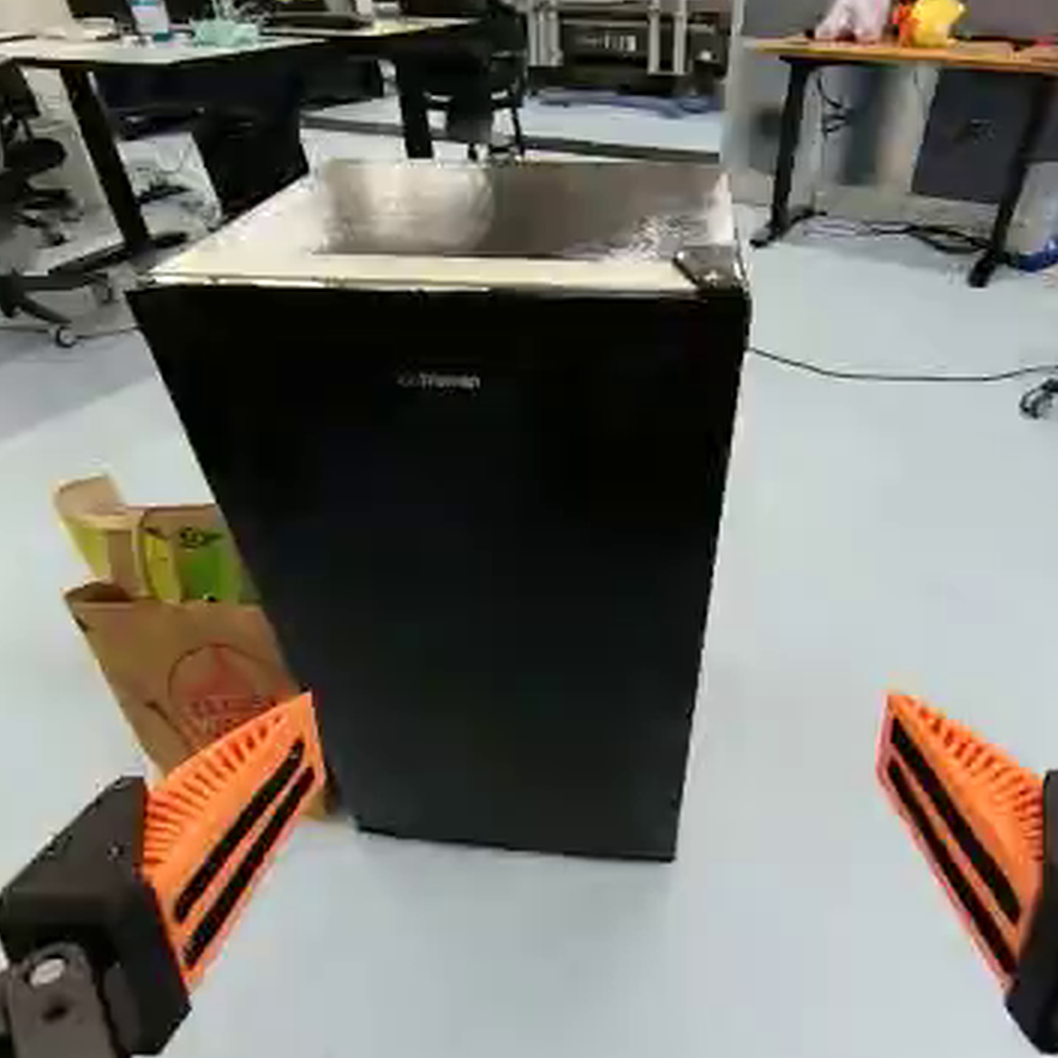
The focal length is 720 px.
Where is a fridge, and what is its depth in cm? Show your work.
Location: (448, 499)
Opposite edges: (205, 474), (719, 517)
Span in pixels = √((719 - 205)² + (517 - 474)²) = 516 px
Physical span ≈ 44.0 cm
Depth = focal length × physical span / span in pixels = 720 × 44.0 / 516 = 61.4 cm
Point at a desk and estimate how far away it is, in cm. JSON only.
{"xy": [58, 55], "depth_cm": 184.5}
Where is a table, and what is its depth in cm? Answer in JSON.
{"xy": [984, 55], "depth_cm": 229.7}
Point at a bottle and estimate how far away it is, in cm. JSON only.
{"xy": [148, 10], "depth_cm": 205.4}
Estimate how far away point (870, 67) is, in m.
2.888
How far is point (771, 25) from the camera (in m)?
2.898
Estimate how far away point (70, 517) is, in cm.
116.0
